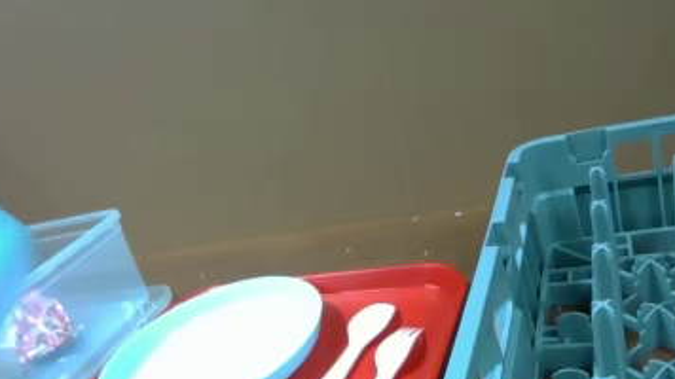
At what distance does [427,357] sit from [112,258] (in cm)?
34.0

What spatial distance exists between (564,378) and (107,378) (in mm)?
354

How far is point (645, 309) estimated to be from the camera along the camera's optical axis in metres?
0.344

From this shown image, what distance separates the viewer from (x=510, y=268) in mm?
327

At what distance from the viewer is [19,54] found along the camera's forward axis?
759mm

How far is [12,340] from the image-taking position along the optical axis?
51.1 centimetres

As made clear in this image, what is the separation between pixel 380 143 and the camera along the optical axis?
64.1cm

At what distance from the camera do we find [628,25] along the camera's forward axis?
516 millimetres

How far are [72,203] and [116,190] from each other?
0.246 ft

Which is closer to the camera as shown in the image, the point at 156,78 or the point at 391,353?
the point at 391,353

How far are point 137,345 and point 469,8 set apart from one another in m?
0.414

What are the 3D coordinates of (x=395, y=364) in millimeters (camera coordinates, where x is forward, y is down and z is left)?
(401, 117, -39)

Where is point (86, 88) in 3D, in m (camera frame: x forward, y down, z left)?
(0.746, -0.112, 0.278)

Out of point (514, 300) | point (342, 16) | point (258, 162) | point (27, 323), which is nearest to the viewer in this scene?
point (514, 300)

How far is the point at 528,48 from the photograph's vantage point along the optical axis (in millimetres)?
554

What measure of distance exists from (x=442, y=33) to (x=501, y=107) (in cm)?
8.8

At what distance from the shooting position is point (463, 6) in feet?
1.841

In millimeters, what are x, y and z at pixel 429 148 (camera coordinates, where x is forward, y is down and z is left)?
(624, -41, -95)

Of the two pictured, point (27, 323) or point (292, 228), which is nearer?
point (27, 323)

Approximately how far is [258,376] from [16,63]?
1.750ft

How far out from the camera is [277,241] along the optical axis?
27.65 inches

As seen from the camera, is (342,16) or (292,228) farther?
(292,228)

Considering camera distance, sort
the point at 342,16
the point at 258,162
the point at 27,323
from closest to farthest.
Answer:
the point at 27,323 → the point at 342,16 → the point at 258,162
